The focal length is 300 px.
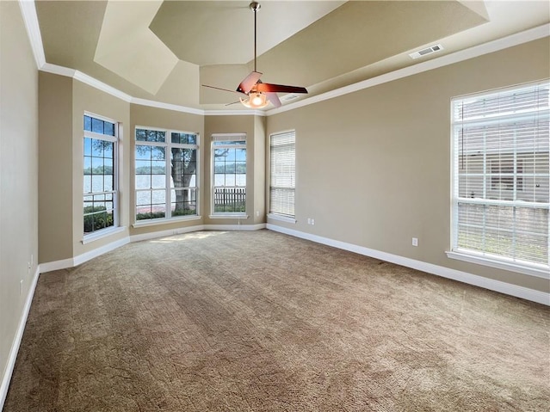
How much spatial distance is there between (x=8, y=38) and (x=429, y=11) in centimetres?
411

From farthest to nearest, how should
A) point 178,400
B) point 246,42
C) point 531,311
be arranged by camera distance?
point 246,42 > point 531,311 > point 178,400

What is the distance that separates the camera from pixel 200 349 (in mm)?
2497

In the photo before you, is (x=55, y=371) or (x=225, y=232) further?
(x=225, y=232)

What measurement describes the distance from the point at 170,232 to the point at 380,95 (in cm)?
541

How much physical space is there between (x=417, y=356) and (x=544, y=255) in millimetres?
2323

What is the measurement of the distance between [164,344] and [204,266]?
2.22 metres

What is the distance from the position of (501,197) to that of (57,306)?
544cm

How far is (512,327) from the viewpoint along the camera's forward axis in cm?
289

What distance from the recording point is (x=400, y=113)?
4819 mm

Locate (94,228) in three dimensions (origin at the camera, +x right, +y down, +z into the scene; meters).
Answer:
(-3.34, 0.41, 5.55)

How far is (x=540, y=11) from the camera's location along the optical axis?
3.06 metres

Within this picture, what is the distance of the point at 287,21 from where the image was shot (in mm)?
4285

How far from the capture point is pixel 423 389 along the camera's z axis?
2.04 meters

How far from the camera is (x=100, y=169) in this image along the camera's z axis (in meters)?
5.68

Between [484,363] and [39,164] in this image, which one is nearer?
[484,363]

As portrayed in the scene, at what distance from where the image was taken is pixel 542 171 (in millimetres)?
3456

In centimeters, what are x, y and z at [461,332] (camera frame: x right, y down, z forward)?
(173, 117, 279)

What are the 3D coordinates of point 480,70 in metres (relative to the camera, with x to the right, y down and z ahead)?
(2.64, -1.73, 3.86)

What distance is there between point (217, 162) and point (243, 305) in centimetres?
521

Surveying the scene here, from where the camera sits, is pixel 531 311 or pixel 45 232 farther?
pixel 45 232

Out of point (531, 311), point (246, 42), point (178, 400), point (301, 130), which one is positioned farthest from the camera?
point (301, 130)

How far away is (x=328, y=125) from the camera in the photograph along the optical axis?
20.2ft
